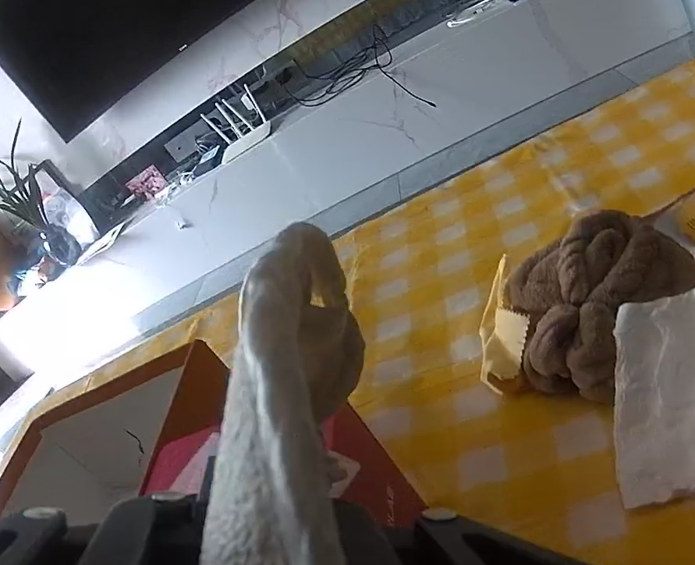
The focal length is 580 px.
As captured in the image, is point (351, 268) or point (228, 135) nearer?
point (351, 268)

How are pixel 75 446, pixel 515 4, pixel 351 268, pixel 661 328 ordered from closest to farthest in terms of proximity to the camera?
pixel 661 328, pixel 75 446, pixel 351 268, pixel 515 4

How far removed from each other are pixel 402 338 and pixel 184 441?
20.9cm

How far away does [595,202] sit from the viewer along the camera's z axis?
1.457ft

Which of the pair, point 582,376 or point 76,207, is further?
point 76,207

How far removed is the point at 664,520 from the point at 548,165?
37.6cm

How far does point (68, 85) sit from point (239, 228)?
2.550 ft

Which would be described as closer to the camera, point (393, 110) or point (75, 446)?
point (75, 446)

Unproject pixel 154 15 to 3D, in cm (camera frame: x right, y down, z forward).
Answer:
(-56.5, -84.8, 162.2)

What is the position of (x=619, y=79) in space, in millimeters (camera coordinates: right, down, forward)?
(778, -567, 1444)

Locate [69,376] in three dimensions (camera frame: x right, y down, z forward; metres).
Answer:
(-1.069, 0.357, 2.061)

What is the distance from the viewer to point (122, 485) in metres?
0.48

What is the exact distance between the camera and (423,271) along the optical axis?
509 mm

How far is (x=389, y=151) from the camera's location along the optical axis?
171.6 cm

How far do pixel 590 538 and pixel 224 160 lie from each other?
1.70m

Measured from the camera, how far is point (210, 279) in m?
1.92

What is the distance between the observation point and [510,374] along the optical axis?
0.34 meters

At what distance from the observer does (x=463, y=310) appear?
43.9cm

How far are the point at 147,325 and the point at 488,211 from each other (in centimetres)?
167.3

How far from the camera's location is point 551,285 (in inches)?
13.36

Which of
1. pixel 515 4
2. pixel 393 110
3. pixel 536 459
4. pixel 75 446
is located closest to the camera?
pixel 536 459

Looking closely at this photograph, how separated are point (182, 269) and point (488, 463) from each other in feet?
5.86

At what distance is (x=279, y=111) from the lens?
1.85 meters
